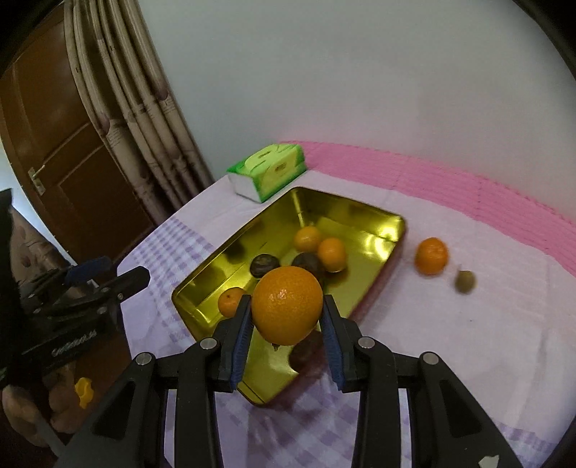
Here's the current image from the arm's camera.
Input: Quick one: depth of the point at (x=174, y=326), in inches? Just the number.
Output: 9.6
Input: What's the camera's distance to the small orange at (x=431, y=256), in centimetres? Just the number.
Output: 19.8
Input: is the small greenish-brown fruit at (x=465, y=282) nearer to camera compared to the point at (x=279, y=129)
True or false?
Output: true
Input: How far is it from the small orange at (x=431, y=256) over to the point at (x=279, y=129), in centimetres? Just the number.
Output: 57.4
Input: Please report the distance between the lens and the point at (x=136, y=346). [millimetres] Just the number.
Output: 242
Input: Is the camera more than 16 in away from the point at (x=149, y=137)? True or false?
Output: true
